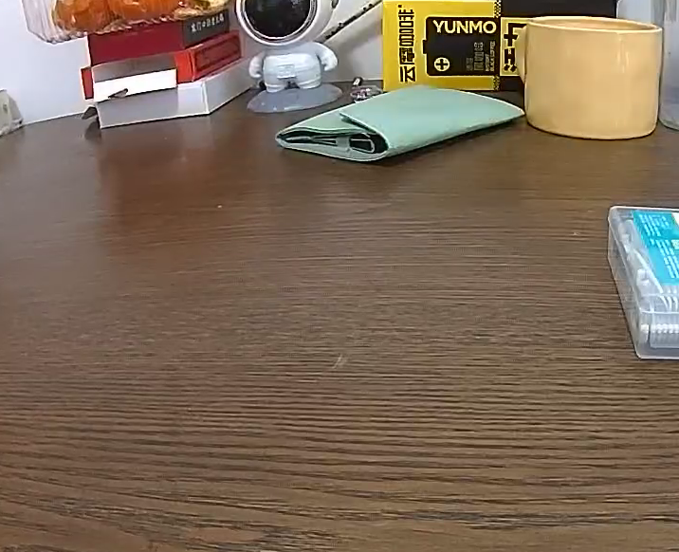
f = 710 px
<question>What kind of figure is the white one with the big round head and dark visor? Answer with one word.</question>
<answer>Astronaut</answer>
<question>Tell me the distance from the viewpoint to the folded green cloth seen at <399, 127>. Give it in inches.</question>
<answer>16.9</answer>
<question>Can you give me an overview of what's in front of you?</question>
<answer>I see a wooden surface that is mostly clear in the middle, with various objects along its far edge. At the back there are stacked boxes, a white astronaut figure, a folded pouch-like item, a package marked YUNMO and a mug. A clear plastic case with a printed label sits at the right edge.</answer>
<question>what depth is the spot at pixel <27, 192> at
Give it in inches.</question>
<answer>19.6</answer>
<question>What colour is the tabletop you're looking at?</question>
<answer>The tabletop is dark brown.</answer>
